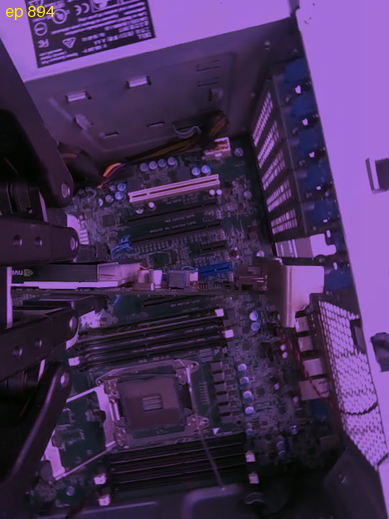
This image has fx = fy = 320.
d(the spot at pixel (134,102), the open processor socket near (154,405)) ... 10.5 in
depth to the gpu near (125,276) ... 5.8 in
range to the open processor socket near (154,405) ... 12.2 in
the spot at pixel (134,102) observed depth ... 8.4 in
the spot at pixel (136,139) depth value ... 10.8 in
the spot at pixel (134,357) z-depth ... 12.1 in
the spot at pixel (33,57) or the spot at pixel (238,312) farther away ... the spot at pixel (238,312)
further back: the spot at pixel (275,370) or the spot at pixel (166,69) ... the spot at pixel (275,370)
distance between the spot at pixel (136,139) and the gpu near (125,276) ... 6.7 in
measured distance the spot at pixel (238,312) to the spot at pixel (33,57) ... 9.7 in
